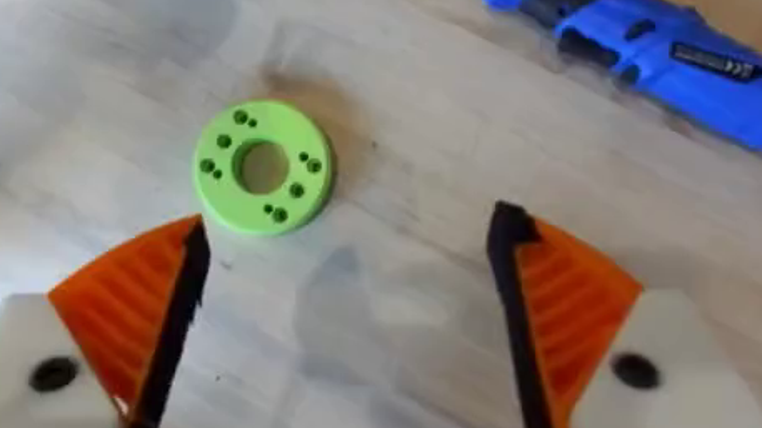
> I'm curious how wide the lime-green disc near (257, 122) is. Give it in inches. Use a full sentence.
The breadth of the lime-green disc near (257, 122) is about 4 inches.
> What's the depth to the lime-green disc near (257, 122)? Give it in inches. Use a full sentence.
In camera coordinates, the lime-green disc near (257, 122) has a depth of 16 inches.
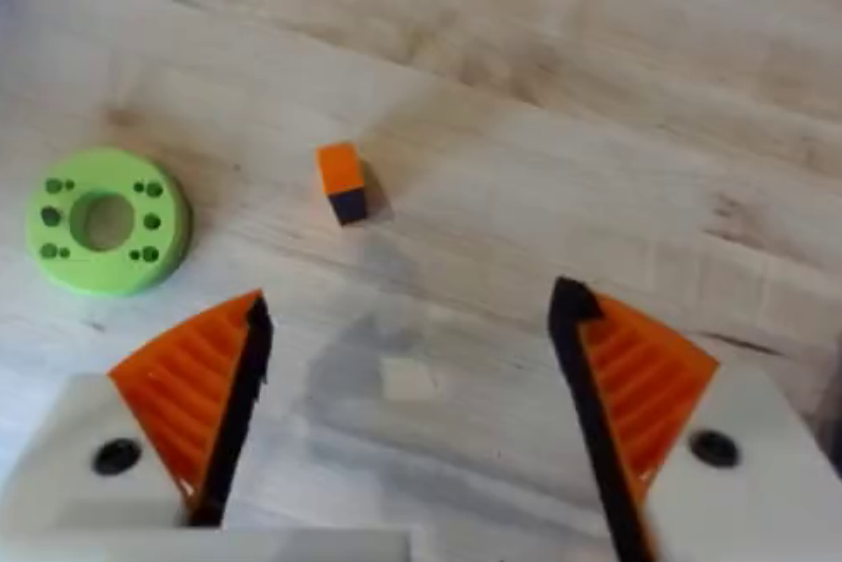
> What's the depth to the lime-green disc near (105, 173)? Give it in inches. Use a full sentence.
In camera coordinates, the lime-green disc near (105, 173) has a depth of 15 inches.
